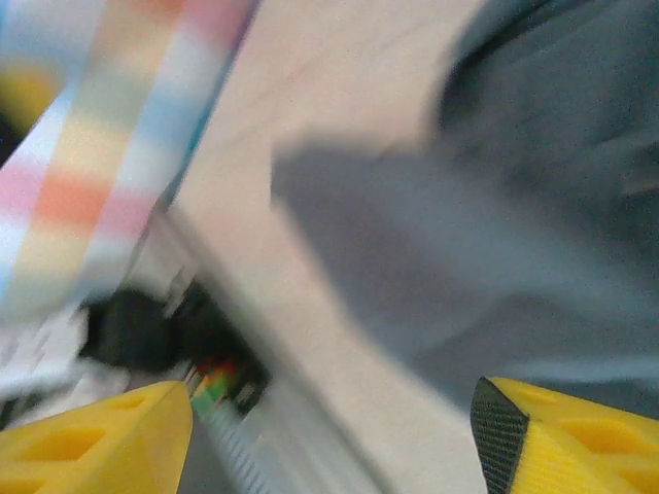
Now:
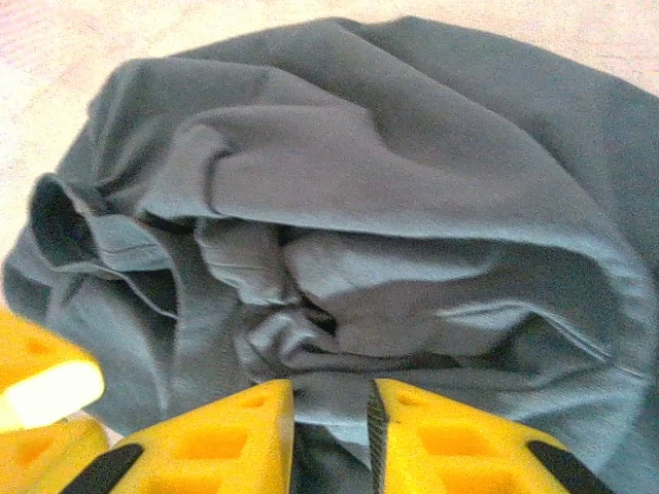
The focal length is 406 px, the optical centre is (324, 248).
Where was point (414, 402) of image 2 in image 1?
on the gripper
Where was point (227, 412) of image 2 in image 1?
on the gripper
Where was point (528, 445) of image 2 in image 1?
on the gripper
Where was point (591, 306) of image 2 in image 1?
out of view
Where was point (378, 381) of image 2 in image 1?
on the gripper
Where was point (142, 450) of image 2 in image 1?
on the gripper
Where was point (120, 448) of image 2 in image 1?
on the gripper
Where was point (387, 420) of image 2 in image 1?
on the gripper
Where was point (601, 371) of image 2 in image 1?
out of view
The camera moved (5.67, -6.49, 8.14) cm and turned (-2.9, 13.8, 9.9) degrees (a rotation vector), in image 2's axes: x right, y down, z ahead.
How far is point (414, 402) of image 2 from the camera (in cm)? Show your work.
In image 1: it moves with the camera, so can't triangulate
Depth ≈ 7.9 cm
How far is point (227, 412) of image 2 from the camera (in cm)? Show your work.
In image 1: it moves with the camera, so can't triangulate
Depth ≈ 7.4 cm
